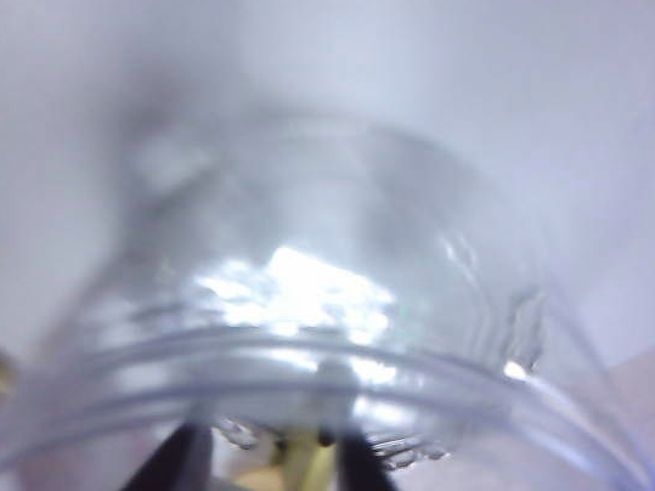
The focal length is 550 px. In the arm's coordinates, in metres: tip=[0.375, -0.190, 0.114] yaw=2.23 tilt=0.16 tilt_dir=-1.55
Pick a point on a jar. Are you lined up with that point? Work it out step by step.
Jar: at (329, 309)
Spot straight below the gripper: (304, 316)
Offset right in the picture ~ 0.006 m
Offset up in the picture ~ 0.002 m
Picture right, in the arm's axes = (cos(yaw), sin(yaw)) = (cos(2.23), sin(2.23)) = (-0.612, 0.790)
Picture up, in the arm's axes = (-sin(yaw), cos(yaw)) = (-0.790, -0.612)
Move = offset right * picture right + offset up * picture up = 0.006 * (-0.612, 0.790) + 0.002 * (-0.790, -0.612) = (-0.005, 0.004) m
New position = tip + move = (0.375, -0.190) + (-0.005, 0.004) = (0.370, -0.186) m
Distance to move = sqrt((-0.005)**2 + 0.004**2) = 0.006 m
Lined up (within 0.02 m)? 0.006 < 0.02, so yes
